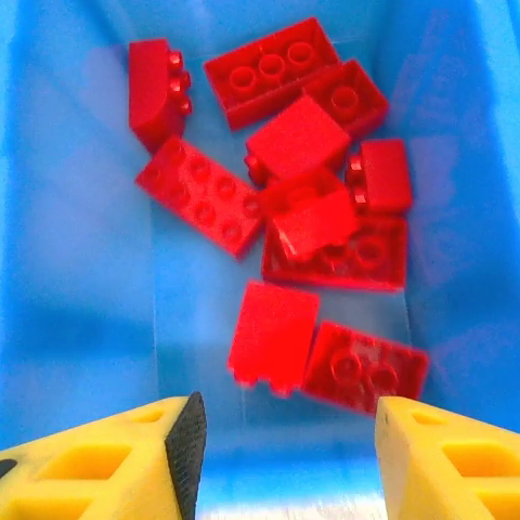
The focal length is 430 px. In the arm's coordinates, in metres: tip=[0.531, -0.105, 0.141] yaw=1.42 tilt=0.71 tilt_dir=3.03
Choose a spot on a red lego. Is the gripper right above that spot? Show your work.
Red lego: pixel (257, 78)
Where the gripper would land: (294, 396)
Offset right in the image ≈ -0.016 m
Offset up in the image ≈ 0.153 m
Image right, in the arm's axes = (cos(yaw), sin(yaw)) = (cos(1.42), sin(1.42)) = (0.150, 0.989)
Image up, in the arm's axes = (-sin(yaw), cos(yaw)) = (-0.989, 0.150)
Move = offset right × image right + offset up × image up = -0.016 × (0.150, 0.989) + 0.153 × (-0.989, 0.150) = (-0.154, 0.007) m
Goal = tip + move = (0.531, -0.105) + (-0.154, 0.007) = (0.377, -0.098) m
Length of the move = √((-0.154)² + 0.007²) = 0.154 m
Lined up (within 0.02 m)? 0.154 ≥ 0.02, so no
